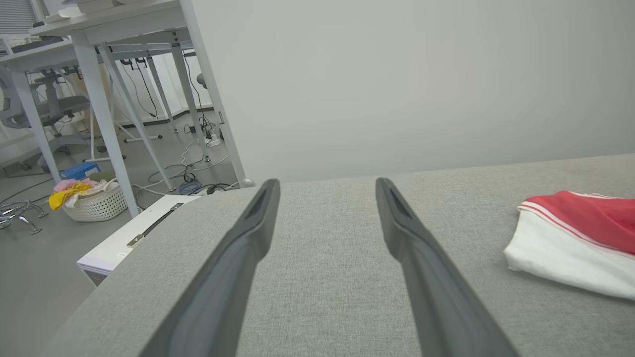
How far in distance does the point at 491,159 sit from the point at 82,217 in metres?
1.65

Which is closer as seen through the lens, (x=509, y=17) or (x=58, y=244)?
(x=509, y=17)

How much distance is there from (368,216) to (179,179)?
1399mm

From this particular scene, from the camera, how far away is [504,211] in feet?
0.97

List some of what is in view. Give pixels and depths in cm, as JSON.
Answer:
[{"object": "desk legs", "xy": [110, 144], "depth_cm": 88.5}]

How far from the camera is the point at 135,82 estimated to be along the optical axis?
257.7 centimetres

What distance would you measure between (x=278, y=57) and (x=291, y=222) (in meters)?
0.41

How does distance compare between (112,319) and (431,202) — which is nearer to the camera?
(112,319)

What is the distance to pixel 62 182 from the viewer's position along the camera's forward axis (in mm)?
1143

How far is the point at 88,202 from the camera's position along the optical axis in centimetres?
104.1

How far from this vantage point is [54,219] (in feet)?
4.00

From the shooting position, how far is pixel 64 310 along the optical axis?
71.5 cm

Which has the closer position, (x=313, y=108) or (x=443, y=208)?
(x=443, y=208)

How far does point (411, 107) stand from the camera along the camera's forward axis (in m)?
0.59

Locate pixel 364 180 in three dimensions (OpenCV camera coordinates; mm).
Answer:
(87, 17, 438)

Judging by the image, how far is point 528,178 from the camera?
36.0cm

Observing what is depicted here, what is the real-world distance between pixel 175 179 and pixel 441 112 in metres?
1.43

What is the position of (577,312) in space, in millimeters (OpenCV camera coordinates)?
(212, 116, 182)
